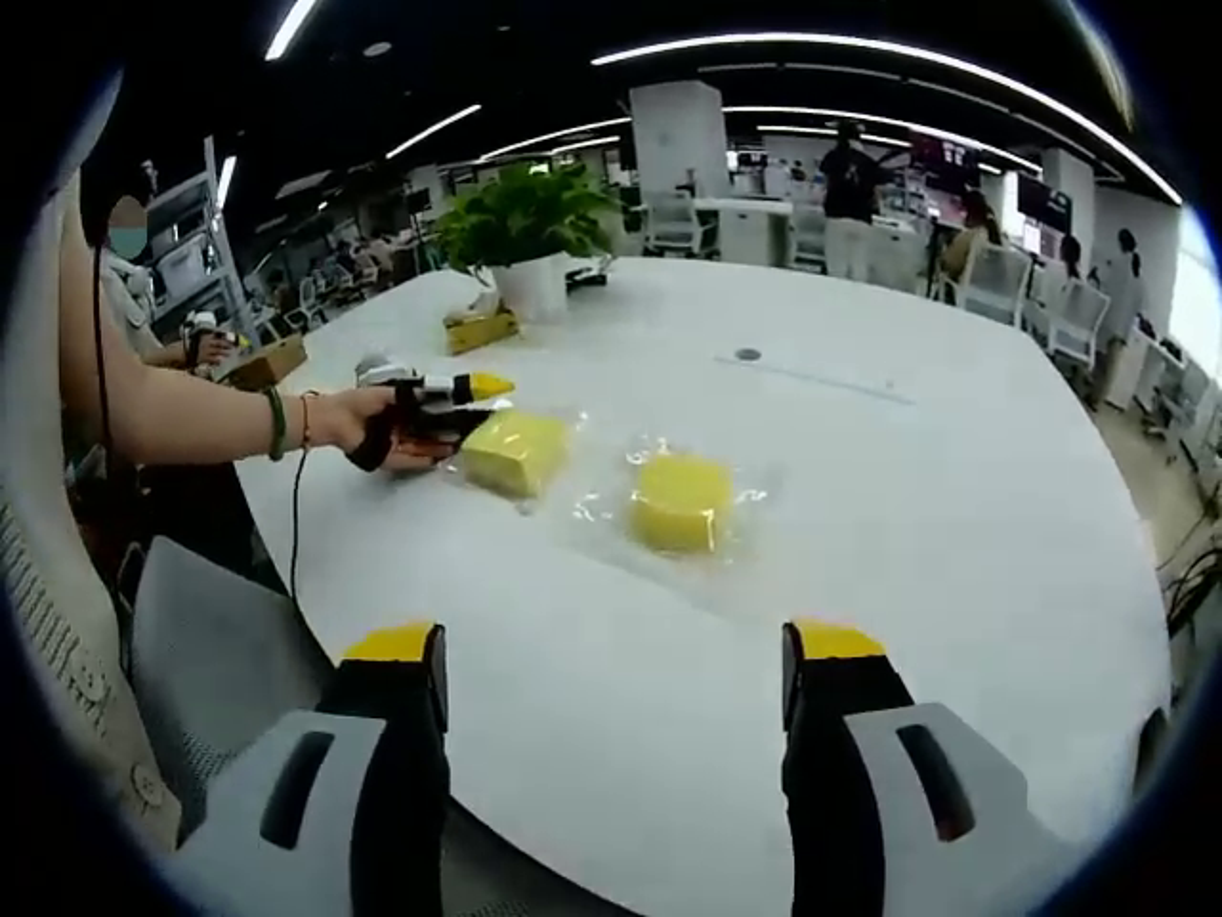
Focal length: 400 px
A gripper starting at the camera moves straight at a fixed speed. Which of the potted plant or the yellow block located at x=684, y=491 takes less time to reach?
the yellow block
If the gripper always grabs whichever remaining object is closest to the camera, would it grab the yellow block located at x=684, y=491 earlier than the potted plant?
yes
